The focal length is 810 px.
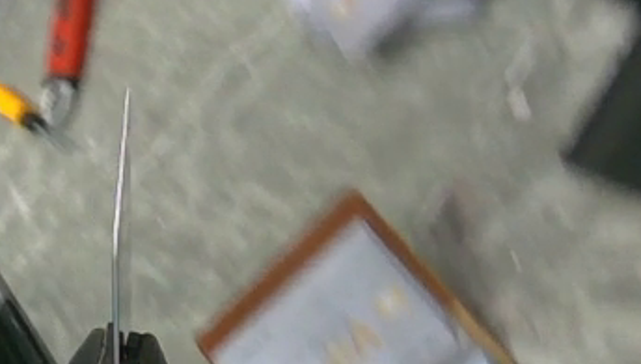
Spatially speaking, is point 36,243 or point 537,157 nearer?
point 537,157

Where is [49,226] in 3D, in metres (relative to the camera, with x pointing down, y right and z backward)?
(0.030, -0.186, -0.533)

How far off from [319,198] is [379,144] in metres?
0.038

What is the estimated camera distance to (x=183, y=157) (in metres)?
0.455

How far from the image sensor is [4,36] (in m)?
0.656

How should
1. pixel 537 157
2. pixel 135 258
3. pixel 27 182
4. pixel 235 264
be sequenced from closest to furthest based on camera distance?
pixel 537 157 → pixel 235 264 → pixel 135 258 → pixel 27 182

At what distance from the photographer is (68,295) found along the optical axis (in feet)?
1.623

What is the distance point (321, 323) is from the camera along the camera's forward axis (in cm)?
32.4

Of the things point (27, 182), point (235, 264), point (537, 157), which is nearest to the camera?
point (537, 157)

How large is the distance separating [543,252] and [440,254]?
4.1cm

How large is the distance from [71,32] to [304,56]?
8.53 inches

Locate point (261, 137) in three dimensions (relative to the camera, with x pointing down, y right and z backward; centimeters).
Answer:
(-2.3, -3.1, -42.0)

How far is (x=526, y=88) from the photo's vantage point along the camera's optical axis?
1.093ft

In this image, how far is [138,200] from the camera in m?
0.473

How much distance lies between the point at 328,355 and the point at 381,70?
133 millimetres

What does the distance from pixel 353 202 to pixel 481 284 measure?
57mm

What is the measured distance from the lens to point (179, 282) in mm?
430

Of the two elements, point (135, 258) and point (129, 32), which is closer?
point (135, 258)

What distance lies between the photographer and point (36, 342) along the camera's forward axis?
1.666 feet

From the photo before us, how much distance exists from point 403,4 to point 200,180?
0.484 ft

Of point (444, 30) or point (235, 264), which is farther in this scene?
point (235, 264)

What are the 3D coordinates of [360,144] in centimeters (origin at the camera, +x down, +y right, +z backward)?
(-1.6, 1.6, -37.6)

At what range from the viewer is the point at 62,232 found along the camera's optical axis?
0.518 m
